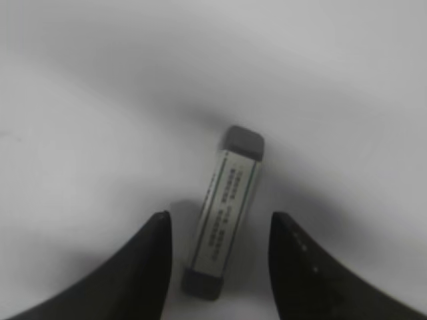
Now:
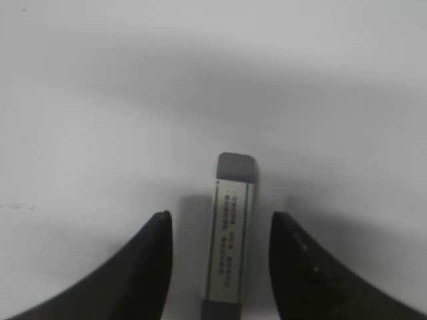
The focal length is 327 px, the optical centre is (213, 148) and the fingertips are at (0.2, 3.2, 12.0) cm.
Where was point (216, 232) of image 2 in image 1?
[214, 205]
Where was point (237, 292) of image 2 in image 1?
[222, 267]
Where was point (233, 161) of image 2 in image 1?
[244, 136]
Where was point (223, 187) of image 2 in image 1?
[230, 160]
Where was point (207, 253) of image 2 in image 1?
[201, 223]
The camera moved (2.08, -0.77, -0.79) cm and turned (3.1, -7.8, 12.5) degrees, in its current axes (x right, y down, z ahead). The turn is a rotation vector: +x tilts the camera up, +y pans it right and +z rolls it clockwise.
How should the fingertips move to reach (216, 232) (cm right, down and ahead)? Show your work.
In image 1: (214, 205)
Lens distortion: small
With the camera's turn undone = (214, 205) rotated by (-3.1, 7.8, -12.5) degrees = (273, 218)
Shift in x = 273 - 216 = 57 px
Pixels from centre = 273 - 213 = 60 px
Depth = (focal length × move right - pixels from centre × move ahead) / shift = (327 × 2.08 - 60 × (-0.79)) / 57 = (680.16 - (-47.4)) / 57 = 727.56 / 57 = 12.8 cm
Right of the camera = (x - centre x) × depth / focal length = (216 - 213) × 12.8 / 327 = 0.1 cm
Down from the camera = (y - centre y) × depth / focal length = (232 - 148) × 12.8 / 327 = 3.3 cm
Offset = (right, down, depth) - fingertips = (0.1, 3.3, 12.8) - (0.2, 3.2, 12.0) = (-0.1, 0.1, 0.8) cm
If I closed now, would that point be between the fingertips? maybe
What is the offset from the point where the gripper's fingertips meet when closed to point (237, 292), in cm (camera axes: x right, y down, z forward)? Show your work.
In image 1: (222, 267)
Lens distortion: small
With the camera's turn undone = (222, 267) rotated by (-3.1, 7.8, -12.5) degrees = (296, 280)
Shift in x = 296 - 237 = 59 px
Pixels from centre = 296 - 213 = 83 px
Depth = (focal length × move right - pixels from centre × move ahead) / shift = (327 × 2.08 - 83 × (-0.79)) / 59 = (680.16 - (-65.57)) / 59 = 745.73 / 59 = 12.6 cm
Right of the camera = (x - centre x) × depth / focal length = (237 - 213) × 12.6 / 327 = 0.9 cm
Down from the camera = (y - centre y) × depth / focal length = (292 - 148) × 12.6 / 327 = 5.5 cm
Offset = (right, down, depth) - fingertips = (0.9, 5.5, 12.6) - (0.2, 3.2, 12.0) = (0.7, 2.3, 0.6) cm
If I closed now, would that point be between the fingertips? no
